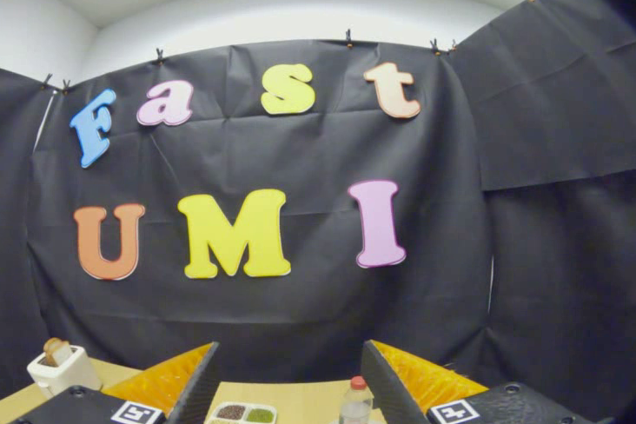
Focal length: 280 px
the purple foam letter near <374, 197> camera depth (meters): 0.871
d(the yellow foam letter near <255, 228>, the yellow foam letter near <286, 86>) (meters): 0.597
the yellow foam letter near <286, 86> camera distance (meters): 0.902
